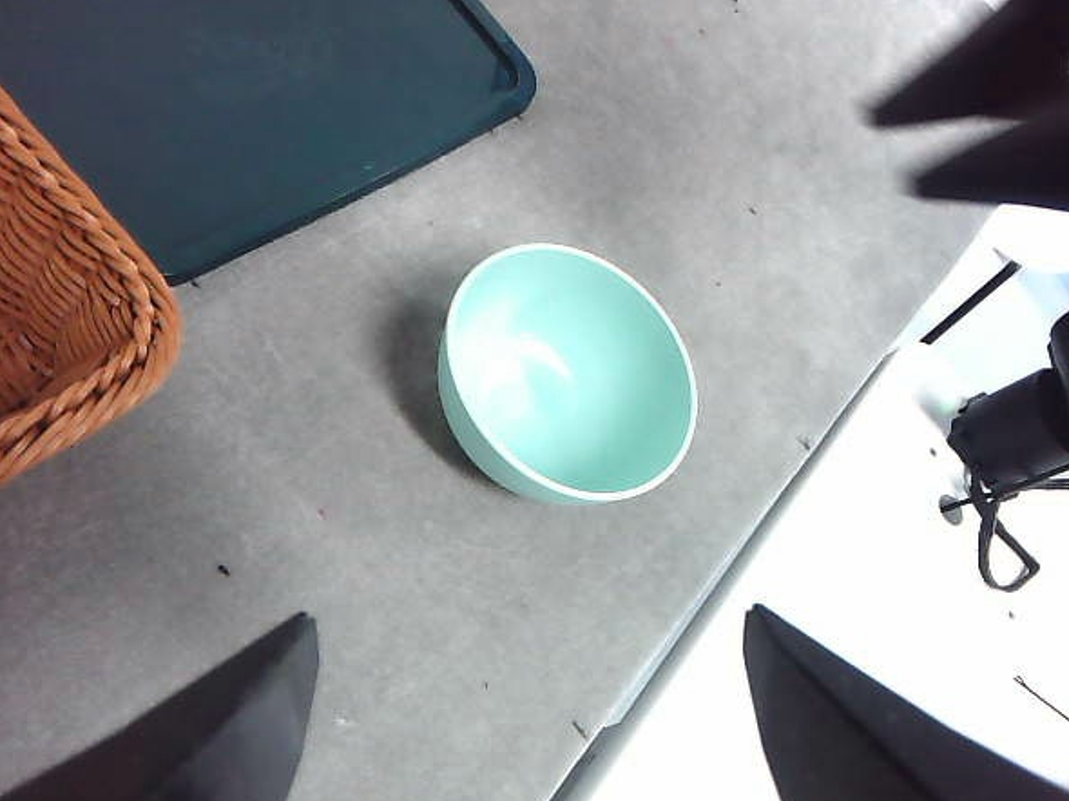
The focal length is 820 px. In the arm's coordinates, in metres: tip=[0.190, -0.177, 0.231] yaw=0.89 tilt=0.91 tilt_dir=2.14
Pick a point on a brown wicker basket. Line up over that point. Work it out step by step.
Brown wicker basket: pixel (58, 314)
Going straight down, the gripper lands at: (313, 776)
Offset right in the image: about -0.111 m
Offset up in the image: about 0.139 m
Image right, in the arm's axes = (cos(yaw), sin(yaw)) = (cos(0.89), sin(0.89)) = (0.629, 0.777)
Image up, in the arm's axes = (-sin(yaw), cos(yaw)) = (-0.777, 0.629)
Move = offset right * image right + offset up * image up = -0.111 * (0.629, 0.777) + 0.139 * (-0.777, 0.629) = (-0.178, 0.001) m
New position = tip + move = (0.190, -0.177) + (-0.178, 0.001) = (0.012, -0.176) m
Distance to move = sqrt((-0.178)^2 + 0.001^2) = 0.178 m
Already lined up (within 0.02 m)? 0.178 >= 0.02, so no
